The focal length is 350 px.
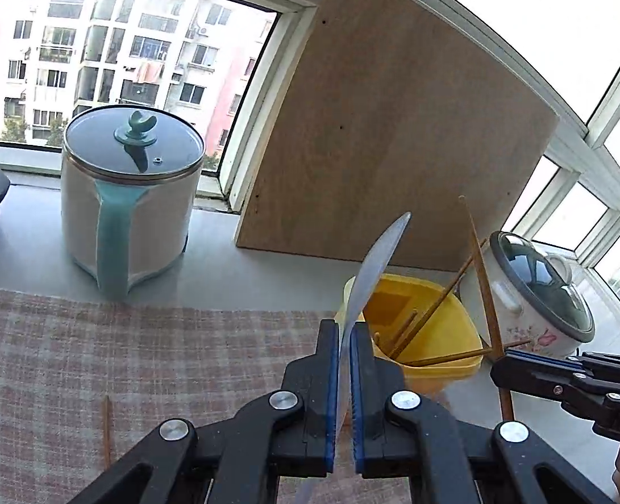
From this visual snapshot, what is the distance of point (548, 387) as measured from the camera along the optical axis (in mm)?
134

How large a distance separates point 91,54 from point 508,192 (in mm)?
794

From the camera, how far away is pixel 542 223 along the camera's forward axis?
3.024ft

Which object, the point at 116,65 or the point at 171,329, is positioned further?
the point at 116,65

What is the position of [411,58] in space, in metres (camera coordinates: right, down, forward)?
(0.134, -0.264, 0.412)

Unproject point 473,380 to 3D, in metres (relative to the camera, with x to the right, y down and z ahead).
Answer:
(0.253, 0.207, 0.483)

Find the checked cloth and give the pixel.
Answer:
(28,367)

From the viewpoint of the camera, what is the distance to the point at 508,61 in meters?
0.534

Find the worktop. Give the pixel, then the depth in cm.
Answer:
(221,276), 45.5 cm

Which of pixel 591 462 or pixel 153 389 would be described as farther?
pixel 591 462

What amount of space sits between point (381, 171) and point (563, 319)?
378 millimetres

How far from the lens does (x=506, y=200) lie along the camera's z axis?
0.646 meters

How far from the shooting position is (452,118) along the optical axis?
488mm

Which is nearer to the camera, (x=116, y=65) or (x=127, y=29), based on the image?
(x=127, y=29)

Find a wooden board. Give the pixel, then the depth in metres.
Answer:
[392,123], 0.465 metres

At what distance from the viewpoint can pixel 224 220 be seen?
54.1cm

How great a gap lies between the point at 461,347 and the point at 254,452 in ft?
1.085

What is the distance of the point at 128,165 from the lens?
29.4 cm

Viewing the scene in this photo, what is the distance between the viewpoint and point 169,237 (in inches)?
14.68

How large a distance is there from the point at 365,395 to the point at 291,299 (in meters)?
0.398
